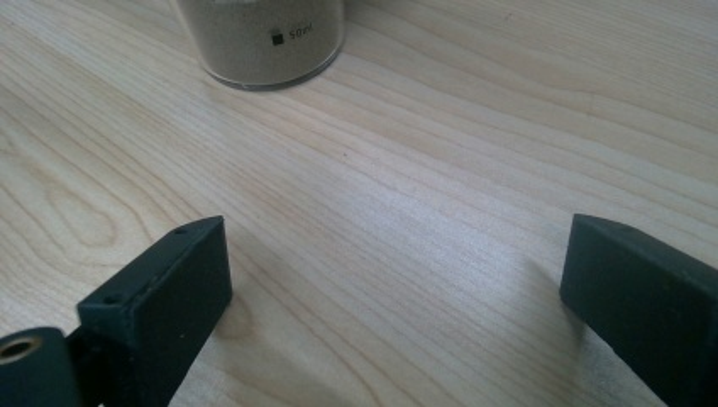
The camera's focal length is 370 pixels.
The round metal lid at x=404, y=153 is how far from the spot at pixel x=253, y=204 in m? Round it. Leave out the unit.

Not in the image.

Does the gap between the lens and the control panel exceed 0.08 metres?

Not visible.

